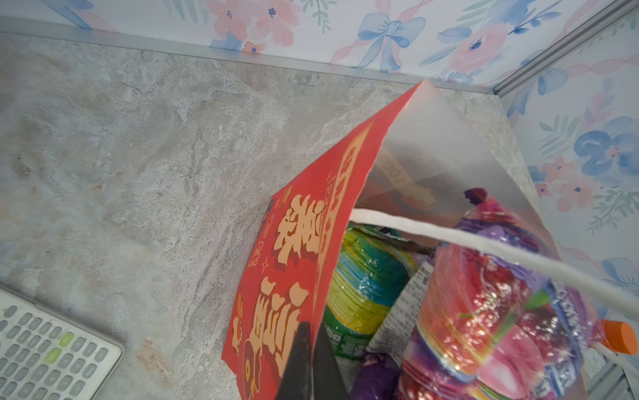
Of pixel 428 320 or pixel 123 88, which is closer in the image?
pixel 428 320

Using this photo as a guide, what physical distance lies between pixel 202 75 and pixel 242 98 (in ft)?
0.22

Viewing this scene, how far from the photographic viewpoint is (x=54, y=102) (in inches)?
10.89

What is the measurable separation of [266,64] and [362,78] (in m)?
0.21

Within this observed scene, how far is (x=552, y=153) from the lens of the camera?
2.073 ft

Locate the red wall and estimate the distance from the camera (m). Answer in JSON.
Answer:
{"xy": [294, 259], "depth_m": 0.145}

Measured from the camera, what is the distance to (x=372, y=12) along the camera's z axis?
1.328ft

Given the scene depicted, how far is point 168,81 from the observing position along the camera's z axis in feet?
1.09

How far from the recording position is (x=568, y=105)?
0.60 m

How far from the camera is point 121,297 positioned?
0.829ft

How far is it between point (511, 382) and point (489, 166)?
105 millimetres

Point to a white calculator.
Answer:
(41, 349)

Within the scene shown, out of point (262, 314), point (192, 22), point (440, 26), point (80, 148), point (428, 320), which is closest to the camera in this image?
point (428, 320)

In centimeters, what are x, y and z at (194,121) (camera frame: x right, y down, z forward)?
(-17.8, -11.6, 33.2)

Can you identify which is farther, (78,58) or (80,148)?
(78,58)

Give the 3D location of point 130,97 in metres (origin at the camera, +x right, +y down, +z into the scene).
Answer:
(-0.254, -0.138, 0.309)

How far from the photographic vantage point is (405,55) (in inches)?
20.23

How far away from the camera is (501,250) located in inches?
3.72

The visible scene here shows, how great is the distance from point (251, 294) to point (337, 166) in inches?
5.70
